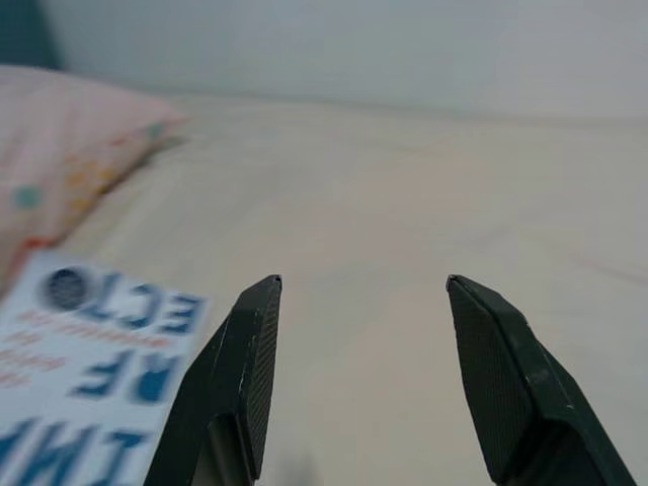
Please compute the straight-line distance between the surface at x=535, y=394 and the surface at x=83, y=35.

About 40.3 inches

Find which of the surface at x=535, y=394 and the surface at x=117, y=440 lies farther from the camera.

The surface at x=117, y=440

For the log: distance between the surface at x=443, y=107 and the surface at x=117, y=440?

About 30.8 inches

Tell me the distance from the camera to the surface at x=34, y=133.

About 16.6 inches

